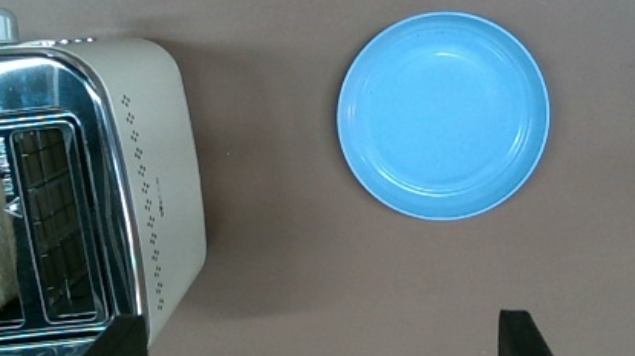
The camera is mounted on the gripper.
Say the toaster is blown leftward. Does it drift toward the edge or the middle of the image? the edge
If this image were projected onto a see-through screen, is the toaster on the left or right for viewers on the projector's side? left
